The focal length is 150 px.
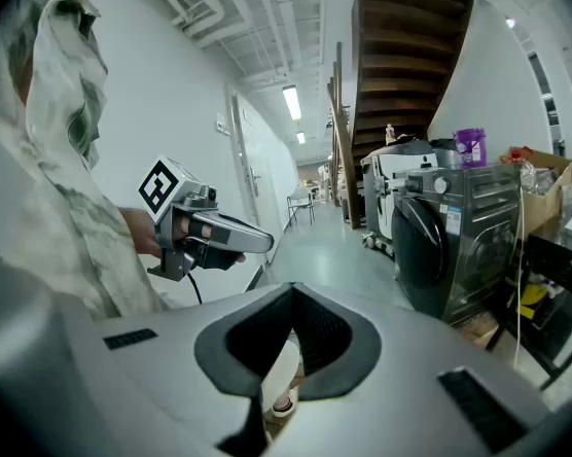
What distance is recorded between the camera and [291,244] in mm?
2431

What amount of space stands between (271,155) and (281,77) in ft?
4.331

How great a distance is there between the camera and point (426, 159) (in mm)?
951

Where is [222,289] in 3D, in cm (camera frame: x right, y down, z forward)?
(-49.4, 48.5, 114.5)

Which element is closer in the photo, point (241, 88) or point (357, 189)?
point (241, 88)

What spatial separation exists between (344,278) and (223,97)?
226.8 cm

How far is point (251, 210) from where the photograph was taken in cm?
169.2

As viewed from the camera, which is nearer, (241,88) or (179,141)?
(179,141)

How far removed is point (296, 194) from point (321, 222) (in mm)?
937

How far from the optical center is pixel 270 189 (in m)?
2.309

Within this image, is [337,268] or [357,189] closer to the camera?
[337,268]

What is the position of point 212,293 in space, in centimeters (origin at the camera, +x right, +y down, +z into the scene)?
(-52.9, 47.9, 103.6)

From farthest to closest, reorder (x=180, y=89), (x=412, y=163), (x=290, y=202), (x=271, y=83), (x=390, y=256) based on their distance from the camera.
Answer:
1. (x=290, y=202)
2. (x=271, y=83)
3. (x=390, y=256)
4. (x=412, y=163)
5. (x=180, y=89)

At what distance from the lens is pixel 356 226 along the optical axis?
2422mm

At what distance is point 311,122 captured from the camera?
3577mm

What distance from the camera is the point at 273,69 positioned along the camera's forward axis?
1.500 metres

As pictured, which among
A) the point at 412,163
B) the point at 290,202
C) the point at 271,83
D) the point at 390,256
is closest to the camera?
the point at 412,163

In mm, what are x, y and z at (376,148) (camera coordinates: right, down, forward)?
(1520, -1319, 2155)

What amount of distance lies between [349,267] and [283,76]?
2838 millimetres

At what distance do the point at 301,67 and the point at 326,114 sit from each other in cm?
186.5

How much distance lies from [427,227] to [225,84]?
2.228 m

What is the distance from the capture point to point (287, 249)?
230.1 centimetres

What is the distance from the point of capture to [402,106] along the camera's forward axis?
4.511ft
